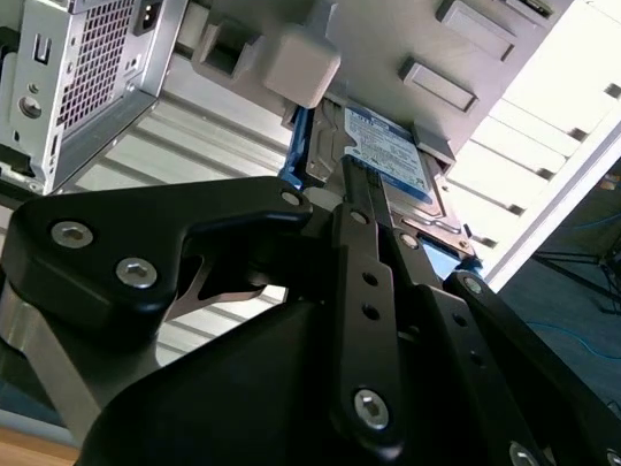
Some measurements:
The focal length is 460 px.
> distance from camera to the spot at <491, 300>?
11.6 cm
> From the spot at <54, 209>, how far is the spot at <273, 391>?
4.9 cm
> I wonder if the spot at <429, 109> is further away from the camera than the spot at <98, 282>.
yes
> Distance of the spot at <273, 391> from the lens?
7.0 cm
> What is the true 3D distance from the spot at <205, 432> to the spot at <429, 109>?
32.4 cm
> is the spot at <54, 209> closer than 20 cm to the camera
yes
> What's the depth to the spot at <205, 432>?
6.0 cm
